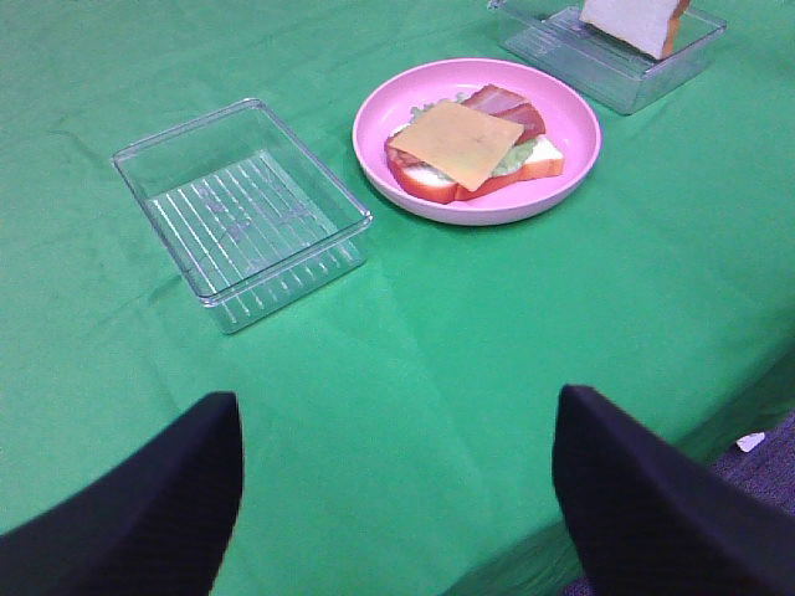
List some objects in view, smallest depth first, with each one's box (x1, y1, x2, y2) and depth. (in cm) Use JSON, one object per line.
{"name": "clear plastic basket", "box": [113, 99, 371, 333], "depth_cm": 50.7}
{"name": "bread slice", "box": [388, 134, 564, 204], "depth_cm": 51.0}
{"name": "red meat slice", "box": [385, 135, 424, 168], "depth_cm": 51.3}
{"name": "brown cheese slice", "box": [390, 101, 524, 191], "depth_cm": 51.4}
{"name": "red meat slice", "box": [491, 102, 545, 144], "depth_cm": 53.0}
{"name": "pink plate", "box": [353, 58, 601, 225], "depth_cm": 54.6}
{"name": "red meat slice", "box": [462, 84, 527, 114], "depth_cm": 54.9}
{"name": "clear plastic basket", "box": [488, 0, 727, 114], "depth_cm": 61.0}

